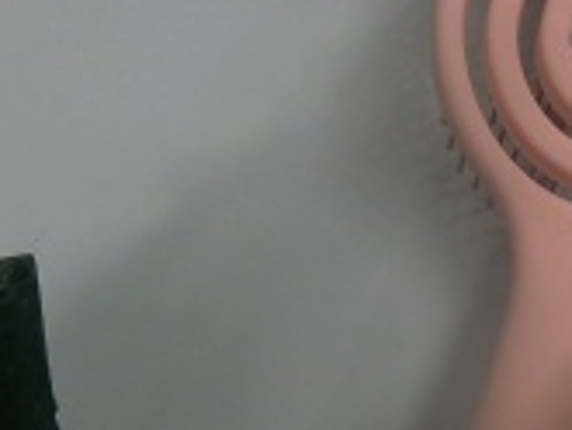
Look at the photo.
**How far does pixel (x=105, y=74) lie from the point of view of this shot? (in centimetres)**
The depth is 18.9cm.

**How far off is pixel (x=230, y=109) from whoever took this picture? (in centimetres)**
Roughly 17.9cm.

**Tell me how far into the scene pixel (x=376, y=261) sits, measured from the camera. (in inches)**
Around 6.3in.

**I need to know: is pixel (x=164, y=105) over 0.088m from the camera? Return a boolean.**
True

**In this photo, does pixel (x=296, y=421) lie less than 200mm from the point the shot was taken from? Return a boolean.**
True

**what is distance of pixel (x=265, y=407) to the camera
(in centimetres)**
The camera is 15.4cm from pixel (x=265, y=407).

